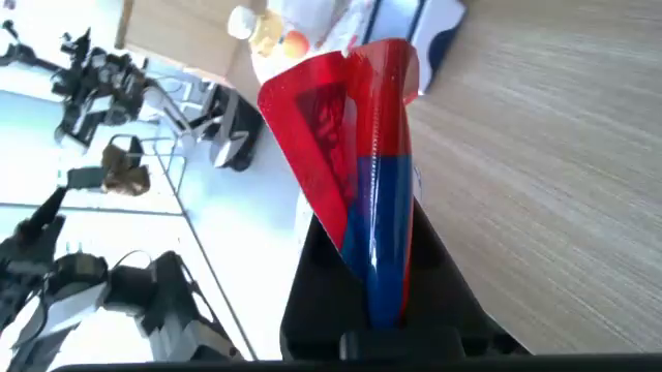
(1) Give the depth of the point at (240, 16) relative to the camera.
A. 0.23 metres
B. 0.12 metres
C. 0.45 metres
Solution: C
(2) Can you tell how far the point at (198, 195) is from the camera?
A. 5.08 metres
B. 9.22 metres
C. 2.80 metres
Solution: C
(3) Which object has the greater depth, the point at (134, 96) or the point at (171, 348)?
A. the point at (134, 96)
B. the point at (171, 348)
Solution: A
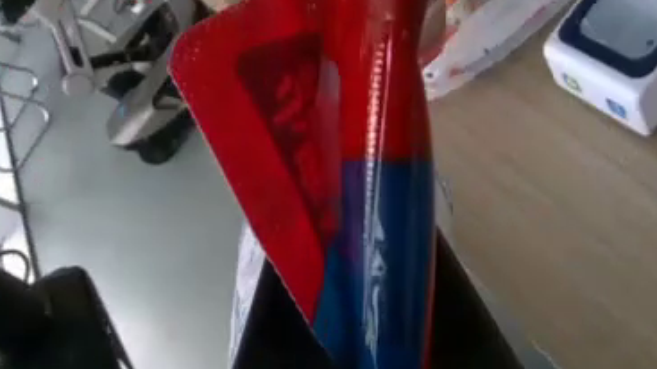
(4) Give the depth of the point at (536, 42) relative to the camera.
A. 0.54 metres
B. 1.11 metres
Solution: A
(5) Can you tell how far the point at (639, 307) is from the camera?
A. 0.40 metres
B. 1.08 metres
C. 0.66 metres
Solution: A
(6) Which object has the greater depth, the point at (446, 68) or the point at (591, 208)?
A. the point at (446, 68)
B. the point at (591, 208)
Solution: A
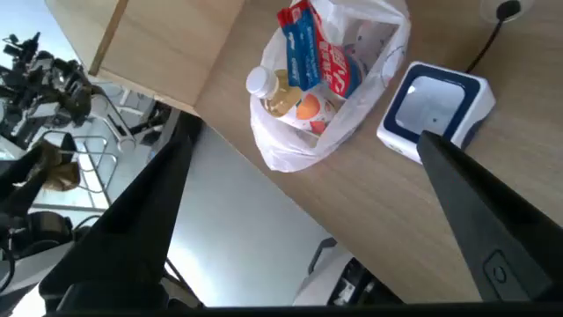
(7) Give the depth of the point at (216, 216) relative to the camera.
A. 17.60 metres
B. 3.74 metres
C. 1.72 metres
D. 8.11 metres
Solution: C
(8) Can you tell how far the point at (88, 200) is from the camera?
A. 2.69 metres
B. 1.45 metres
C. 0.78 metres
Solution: A
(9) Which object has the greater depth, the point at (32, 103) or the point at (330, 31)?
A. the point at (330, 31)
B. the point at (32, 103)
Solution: B
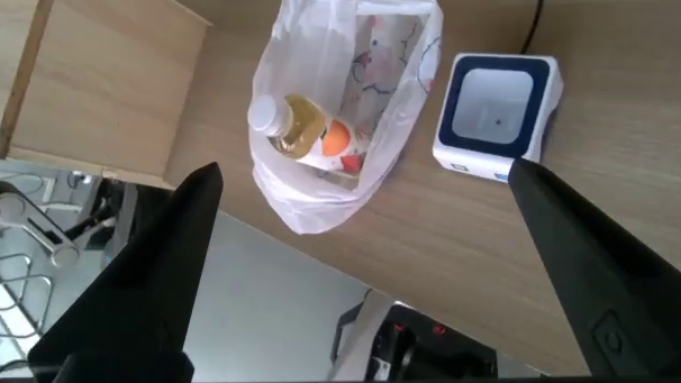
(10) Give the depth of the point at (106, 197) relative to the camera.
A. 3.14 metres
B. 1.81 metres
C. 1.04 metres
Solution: B
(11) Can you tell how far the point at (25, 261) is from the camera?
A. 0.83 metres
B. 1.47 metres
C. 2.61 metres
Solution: C
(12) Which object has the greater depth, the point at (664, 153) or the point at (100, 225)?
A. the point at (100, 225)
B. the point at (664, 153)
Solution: A
